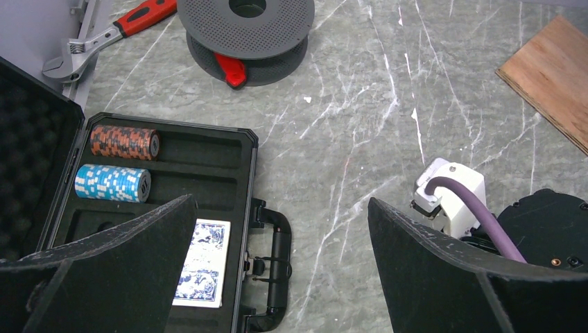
what depth is the open black plastic briefcase seen at [208, 149] at
Give it in inches.
15.5 in
What is the distance between the camera and pixel [250, 257]? Give it in inches.
14.7 in
When you look at this picture and think about how far things are from the camera, which would you say is nearer, pixel [360, 277] or pixel [24, 178]?
pixel [24, 178]
Camera distance of pixel [461, 87]? Give it in inches.
20.5 in
Give an estimate of the distance between the open black plastic briefcase seen at [208, 149] and pixel [250, 257]. Give it in inches.
5.9 in
